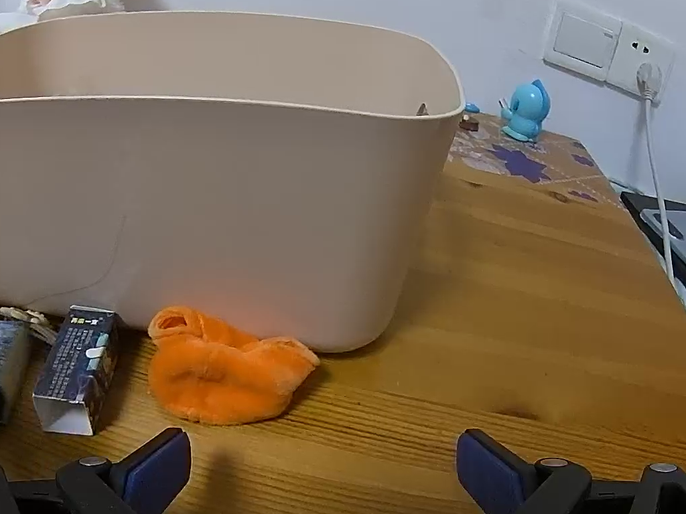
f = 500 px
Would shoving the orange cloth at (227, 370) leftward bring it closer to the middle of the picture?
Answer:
No.
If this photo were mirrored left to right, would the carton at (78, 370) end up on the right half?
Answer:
Yes.
